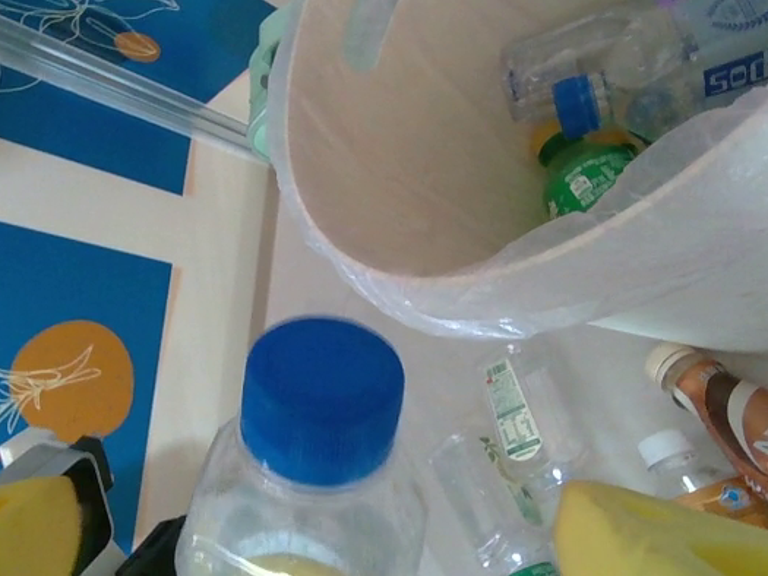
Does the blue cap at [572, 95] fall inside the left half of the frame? no
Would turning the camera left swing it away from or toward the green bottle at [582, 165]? away from
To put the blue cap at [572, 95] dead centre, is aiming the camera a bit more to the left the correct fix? no
